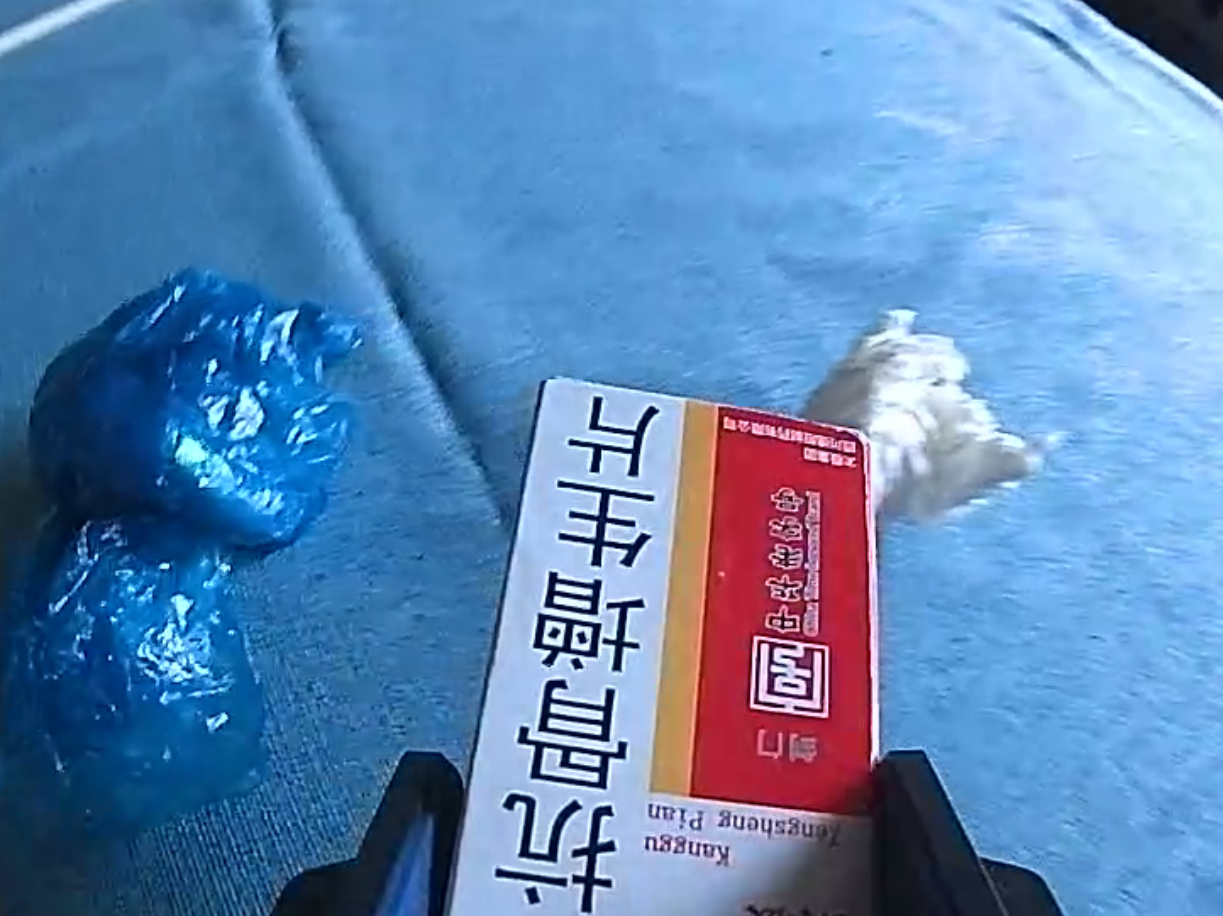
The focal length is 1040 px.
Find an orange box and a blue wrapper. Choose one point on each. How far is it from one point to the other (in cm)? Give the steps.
Orange box: at (678, 728), depth ~ 11.4 cm
Blue wrapper: at (190, 408), depth ~ 19.3 cm
Gap in the image plane ~ 10.5 cm
Depth gap = 19.3 - 11.4 = 7.9 cm
Total distance = sqrt(gap in the image plane**2 + depth gap**2) = sqrt(10.5**2 + 7.9**2) = 13.1 cm
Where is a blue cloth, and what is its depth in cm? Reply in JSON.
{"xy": [566, 117], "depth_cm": 37.5}
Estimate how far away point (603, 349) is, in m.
0.294
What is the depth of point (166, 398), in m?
0.191
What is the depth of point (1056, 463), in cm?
28.3
